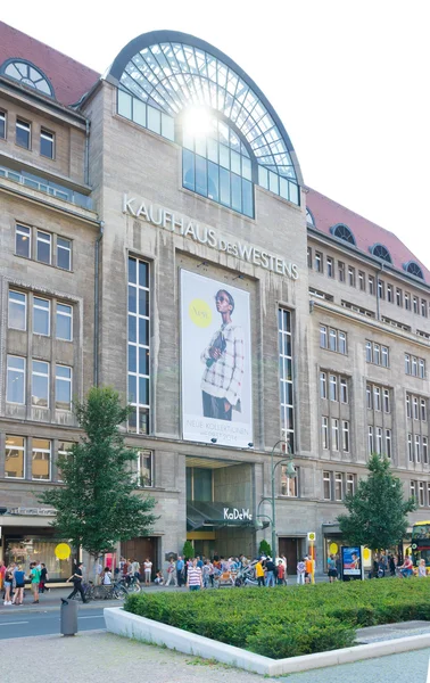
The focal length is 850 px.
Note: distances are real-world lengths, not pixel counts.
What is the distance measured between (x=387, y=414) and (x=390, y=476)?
50.1 feet

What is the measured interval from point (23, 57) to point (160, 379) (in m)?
21.0

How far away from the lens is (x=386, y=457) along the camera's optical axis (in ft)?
206

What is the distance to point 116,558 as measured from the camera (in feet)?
138

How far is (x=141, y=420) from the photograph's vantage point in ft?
152

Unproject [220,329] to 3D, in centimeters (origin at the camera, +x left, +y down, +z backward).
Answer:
(-31, -73, -5131)

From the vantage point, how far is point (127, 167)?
47781 mm

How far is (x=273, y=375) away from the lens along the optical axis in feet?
179

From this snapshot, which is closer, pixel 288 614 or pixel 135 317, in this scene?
pixel 288 614

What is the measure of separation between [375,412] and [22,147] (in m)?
35.1

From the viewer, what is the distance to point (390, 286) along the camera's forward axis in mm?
74375

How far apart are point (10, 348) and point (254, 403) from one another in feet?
57.7

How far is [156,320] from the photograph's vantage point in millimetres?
47625

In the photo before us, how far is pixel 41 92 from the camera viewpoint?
46906 mm

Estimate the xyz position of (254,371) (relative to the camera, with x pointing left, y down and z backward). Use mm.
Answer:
(-2473, 1899, -53250)

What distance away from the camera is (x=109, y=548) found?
116 ft

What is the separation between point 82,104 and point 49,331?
47.9 feet

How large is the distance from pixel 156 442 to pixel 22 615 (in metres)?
18.5

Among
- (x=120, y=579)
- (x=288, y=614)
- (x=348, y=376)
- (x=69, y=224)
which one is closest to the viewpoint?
(x=288, y=614)

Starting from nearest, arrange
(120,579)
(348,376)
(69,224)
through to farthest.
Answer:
(120,579) < (69,224) < (348,376)

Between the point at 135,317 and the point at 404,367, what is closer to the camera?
the point at 135,317

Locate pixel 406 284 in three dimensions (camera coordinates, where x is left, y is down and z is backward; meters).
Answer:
(-17.17, -5.14, -75.69)
